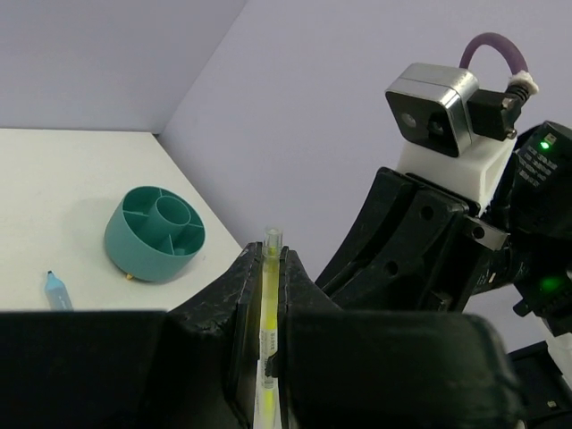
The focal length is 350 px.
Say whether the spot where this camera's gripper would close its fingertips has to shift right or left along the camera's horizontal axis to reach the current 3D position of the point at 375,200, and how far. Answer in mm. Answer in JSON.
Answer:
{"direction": "right", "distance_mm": 57}

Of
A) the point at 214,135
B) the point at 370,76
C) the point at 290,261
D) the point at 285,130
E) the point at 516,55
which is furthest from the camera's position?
the point at 214,135

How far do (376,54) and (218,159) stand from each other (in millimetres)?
427

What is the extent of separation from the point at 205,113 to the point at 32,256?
1.661ft

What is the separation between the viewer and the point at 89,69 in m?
0.627

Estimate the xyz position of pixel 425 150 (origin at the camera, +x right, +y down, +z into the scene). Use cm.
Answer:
(7.9, -3.8, 19.8)

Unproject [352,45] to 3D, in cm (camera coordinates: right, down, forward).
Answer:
(13.1, -33.9, 68.6)

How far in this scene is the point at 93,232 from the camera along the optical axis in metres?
0.581

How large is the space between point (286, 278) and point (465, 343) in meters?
0.076

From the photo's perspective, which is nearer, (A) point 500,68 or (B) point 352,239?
(B) point 352,239

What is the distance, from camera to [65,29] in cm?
54.0

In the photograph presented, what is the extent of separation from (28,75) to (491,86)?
75.8 cm

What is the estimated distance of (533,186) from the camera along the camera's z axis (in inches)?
8.24

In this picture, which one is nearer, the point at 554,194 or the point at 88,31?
the point at 554,194

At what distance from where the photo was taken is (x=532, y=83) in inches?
6.40

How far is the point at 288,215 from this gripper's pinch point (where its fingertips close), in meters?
0.663

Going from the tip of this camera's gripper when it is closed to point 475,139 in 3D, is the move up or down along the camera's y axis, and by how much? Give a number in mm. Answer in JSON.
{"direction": "up", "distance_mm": 57}

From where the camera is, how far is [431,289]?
0.189 meters

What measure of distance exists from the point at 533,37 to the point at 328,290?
0.624m

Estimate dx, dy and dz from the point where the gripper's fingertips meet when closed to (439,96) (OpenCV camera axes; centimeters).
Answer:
(7.8, -7.4, 1.4)

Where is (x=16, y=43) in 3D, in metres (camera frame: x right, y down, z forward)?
(-0.396, -0.256, 0.511)

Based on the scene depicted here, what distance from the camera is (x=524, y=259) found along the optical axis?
24.2cm

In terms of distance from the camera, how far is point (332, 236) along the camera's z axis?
0.777 meters

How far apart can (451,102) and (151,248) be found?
0.462m

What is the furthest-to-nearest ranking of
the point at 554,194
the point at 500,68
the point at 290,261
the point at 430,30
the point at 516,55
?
the point at 430,30 → the point at 500,68 → the point at 554,194 → the point at 516,55 → the point at 290,261

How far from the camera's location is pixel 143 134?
0.860 m

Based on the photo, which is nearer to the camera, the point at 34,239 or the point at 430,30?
the point at 34,239
